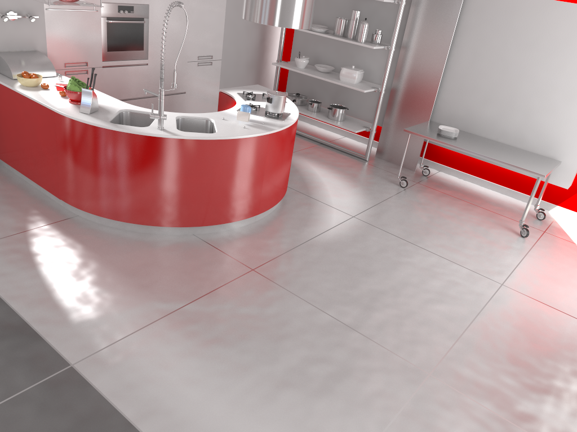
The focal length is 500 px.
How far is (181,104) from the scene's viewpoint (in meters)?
6.47

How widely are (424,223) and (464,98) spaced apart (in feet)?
5.85

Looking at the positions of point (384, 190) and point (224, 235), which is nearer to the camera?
point (224, 235)

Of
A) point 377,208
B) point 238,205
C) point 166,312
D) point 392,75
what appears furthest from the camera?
point 392,75

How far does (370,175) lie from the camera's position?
240 inches

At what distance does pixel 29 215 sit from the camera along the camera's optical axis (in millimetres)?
4121

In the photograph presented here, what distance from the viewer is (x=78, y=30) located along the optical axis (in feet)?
16.5

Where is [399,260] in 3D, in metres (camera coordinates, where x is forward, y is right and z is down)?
(4.34, 0.97, 0.39)

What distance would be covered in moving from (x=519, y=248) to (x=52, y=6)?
5.06 m

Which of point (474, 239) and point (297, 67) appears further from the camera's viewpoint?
point (297, 67)

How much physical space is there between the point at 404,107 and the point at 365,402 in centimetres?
434

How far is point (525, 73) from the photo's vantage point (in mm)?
5396

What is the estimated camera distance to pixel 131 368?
2821 mm

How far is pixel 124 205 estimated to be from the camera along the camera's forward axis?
399 cm

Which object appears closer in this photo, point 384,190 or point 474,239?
point 474,239

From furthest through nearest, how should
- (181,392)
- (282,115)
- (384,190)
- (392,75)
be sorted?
(392,75) → (384,190) → (282,115) → (181,392)

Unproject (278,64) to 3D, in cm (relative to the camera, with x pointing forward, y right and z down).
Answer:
(669, -14, -203)

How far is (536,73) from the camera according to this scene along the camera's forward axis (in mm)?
5335

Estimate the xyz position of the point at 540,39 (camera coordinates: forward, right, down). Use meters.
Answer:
(5.22, 2.63, -1.85)

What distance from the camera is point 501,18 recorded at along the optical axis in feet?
17.7

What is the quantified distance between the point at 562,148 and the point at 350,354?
3728 millimetres

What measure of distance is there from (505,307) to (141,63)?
15.1 ft

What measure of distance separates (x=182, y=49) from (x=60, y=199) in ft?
9.07
